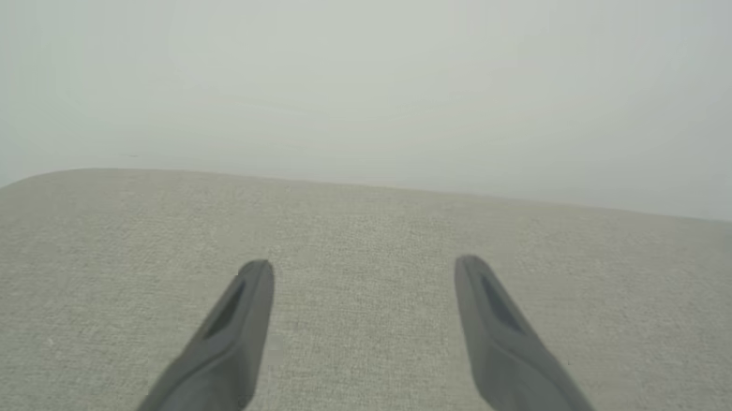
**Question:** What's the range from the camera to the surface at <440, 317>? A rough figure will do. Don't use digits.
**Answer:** Twenty-nine centimetres.

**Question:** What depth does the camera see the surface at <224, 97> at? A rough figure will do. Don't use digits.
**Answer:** Sixty-three centimetres.

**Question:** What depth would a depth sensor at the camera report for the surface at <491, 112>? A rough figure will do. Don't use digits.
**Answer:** Sixty-two centimetres.

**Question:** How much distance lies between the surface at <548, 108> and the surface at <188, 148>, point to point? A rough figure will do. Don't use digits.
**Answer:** Fifty centimetres.

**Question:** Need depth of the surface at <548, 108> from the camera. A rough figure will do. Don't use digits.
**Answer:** Sixty-one centimetres.

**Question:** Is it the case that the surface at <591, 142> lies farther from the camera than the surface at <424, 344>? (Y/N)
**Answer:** Y.

